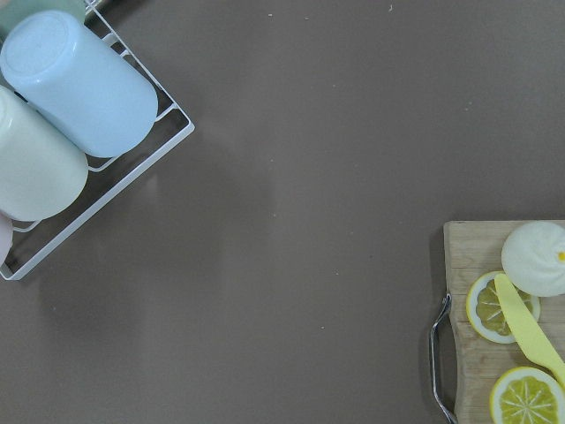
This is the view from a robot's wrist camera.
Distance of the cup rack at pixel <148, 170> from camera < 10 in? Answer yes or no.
No

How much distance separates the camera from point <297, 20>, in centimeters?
40.7 cm

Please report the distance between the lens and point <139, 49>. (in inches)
16.3 in

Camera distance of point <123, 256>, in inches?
15.1 in

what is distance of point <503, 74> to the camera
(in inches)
15.1 in

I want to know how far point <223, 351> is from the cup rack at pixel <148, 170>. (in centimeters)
18.3 cm

